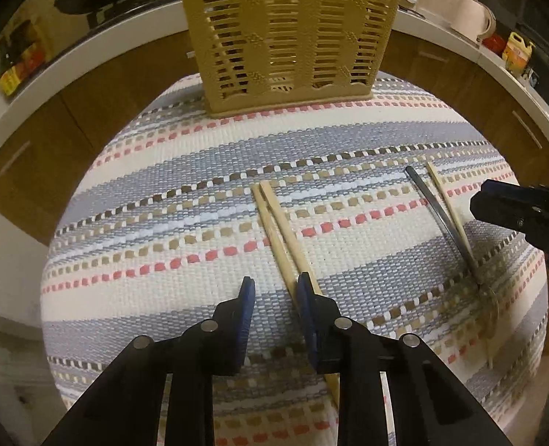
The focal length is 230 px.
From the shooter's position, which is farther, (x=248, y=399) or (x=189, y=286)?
(x=189, y=286)

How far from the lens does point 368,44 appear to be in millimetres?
149

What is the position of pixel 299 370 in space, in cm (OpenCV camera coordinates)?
(1.4, 8.6, 11.1)

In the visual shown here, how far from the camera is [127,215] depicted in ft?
0.512

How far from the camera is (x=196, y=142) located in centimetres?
18.6

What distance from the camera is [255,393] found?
10.5 centimetres

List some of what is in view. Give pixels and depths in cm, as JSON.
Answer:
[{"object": "spoon", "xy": [438, 212], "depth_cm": 15.2}, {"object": "woven striped mat", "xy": [167, 204], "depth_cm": 15.9}, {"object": "tan slotted utensil basket", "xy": [292, 47], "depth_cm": 14.4}]

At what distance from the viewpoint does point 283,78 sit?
17.4cm

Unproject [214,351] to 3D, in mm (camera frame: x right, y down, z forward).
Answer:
(-21, 44, 67)

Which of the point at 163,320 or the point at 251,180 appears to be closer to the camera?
the point at 163,320

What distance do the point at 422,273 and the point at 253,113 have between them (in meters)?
0.201

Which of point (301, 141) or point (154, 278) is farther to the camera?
point (301, 141)

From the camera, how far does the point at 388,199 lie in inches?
6.23

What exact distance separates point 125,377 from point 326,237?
0.134m

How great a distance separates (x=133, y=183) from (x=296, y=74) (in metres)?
0.174

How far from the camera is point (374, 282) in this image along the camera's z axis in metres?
0.133

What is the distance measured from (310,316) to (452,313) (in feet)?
0.413

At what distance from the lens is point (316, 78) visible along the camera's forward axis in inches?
7.09
